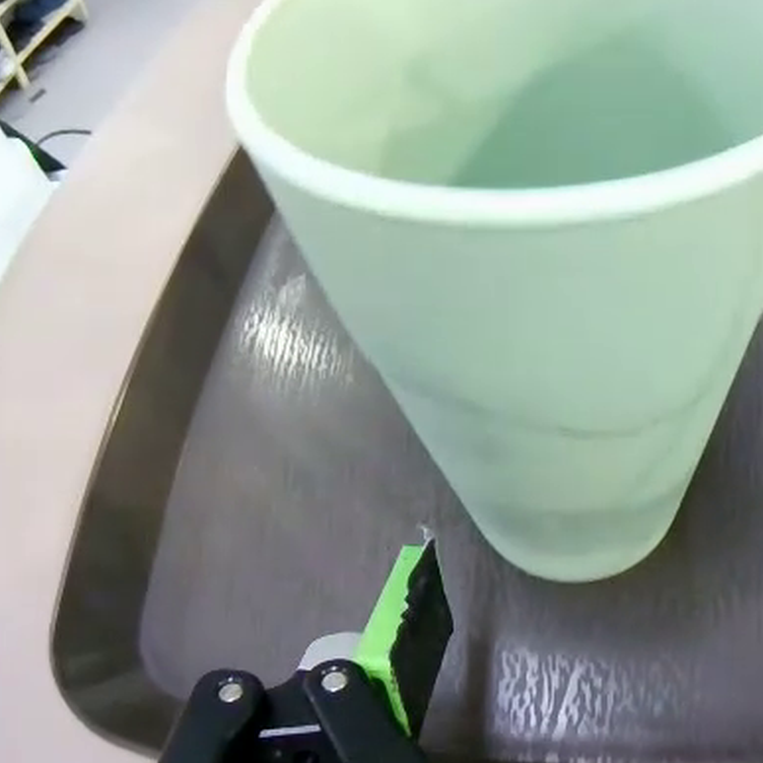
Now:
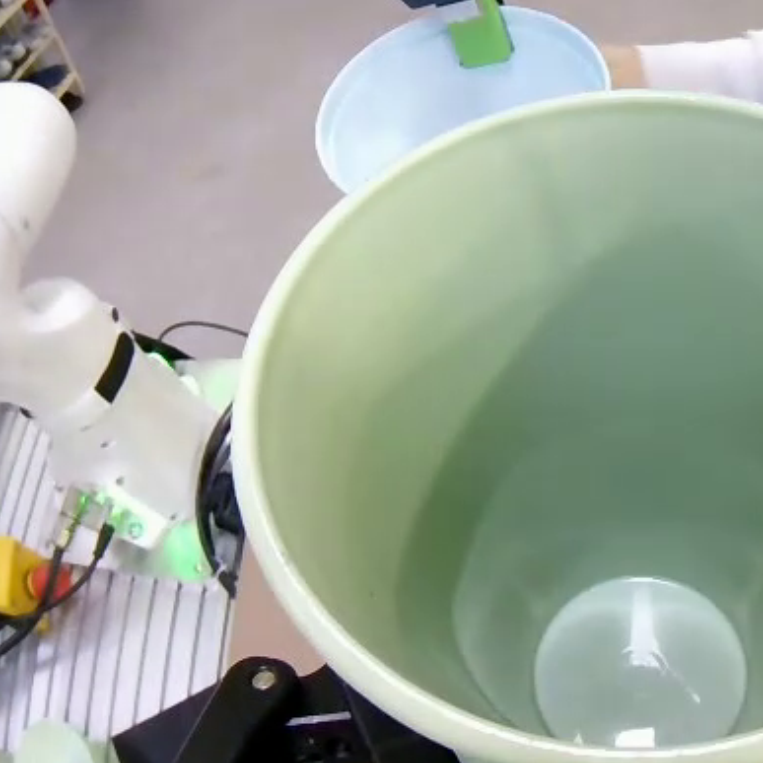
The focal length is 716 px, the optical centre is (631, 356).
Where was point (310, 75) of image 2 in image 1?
hidden
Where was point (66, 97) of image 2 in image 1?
[67, 21]
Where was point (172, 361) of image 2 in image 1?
[50, 169]
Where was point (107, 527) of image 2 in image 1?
out of view
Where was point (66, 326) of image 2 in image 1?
out of view
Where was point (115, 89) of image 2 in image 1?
[116, 14]
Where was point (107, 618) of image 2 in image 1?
out of view
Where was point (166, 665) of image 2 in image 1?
out of view
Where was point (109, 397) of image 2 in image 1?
out of view
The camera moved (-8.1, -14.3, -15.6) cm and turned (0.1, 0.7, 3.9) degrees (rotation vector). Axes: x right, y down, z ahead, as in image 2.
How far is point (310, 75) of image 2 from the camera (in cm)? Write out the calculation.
Match in image 1: hidden, so can't triangulate
Depth by eye ≈ 221.8 cm
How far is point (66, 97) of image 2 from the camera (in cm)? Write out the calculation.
Match in image 1: (67, 21)
Lens distortion: too large to triangulate
Depth by eye ≈ 230.4 cm
